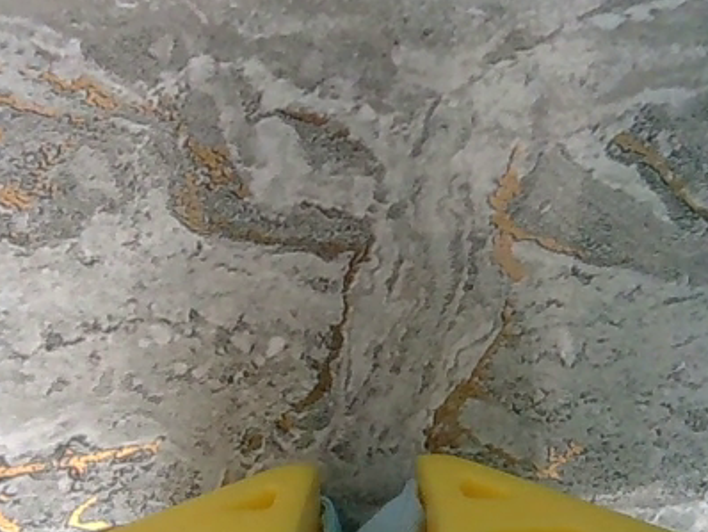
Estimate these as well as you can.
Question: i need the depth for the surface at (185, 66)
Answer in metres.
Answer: It's 0.081 metres away.

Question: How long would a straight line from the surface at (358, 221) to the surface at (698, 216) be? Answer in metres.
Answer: I'd say 0.044 metres.

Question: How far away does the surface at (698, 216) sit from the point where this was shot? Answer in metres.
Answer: 0.088 metres.

